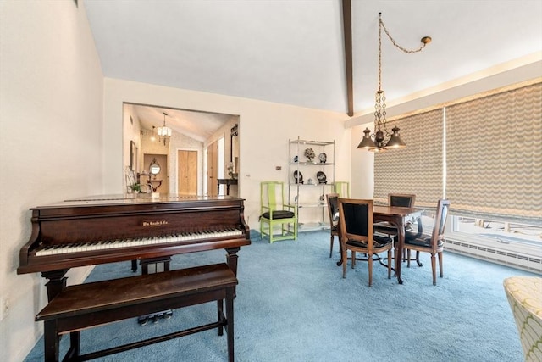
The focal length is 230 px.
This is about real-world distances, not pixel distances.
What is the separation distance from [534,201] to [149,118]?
29.4ft

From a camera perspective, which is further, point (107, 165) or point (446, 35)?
point (107, 165)

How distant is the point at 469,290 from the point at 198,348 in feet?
9.06

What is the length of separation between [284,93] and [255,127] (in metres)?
0.92

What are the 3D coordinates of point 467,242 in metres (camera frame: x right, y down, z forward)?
(3.09, 0.96, 3.55)

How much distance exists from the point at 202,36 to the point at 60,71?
1897 millimetres

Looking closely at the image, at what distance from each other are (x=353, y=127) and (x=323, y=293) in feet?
14.9

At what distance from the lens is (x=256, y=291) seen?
2354 mm

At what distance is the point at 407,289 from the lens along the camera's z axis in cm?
242

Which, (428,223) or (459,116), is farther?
(428,223)

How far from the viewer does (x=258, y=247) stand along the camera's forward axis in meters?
3.85

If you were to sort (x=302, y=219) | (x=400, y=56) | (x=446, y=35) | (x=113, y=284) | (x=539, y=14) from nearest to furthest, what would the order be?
(x=113, y=284) → (x=539, y=14) → (x=446, y=35) → (x=400, y=56) → (x=302, y=219)

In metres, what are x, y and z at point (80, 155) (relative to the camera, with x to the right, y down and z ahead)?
(-2.14, -0.29, 2.53)

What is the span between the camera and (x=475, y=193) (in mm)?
3428

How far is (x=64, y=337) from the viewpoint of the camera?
66.6 inches

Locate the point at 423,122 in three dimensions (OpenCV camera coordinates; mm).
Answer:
(2841, -1092, 4207)

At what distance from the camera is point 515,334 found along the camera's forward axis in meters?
1.72

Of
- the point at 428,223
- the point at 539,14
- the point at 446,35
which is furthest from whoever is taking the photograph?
the point at 428,223

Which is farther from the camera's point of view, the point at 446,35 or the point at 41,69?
the point at 446,35

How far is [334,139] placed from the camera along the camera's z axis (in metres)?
5.56

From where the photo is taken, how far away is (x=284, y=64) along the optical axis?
3.92 m

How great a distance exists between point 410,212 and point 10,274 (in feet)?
11.6

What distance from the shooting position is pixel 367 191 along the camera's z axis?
5426mm
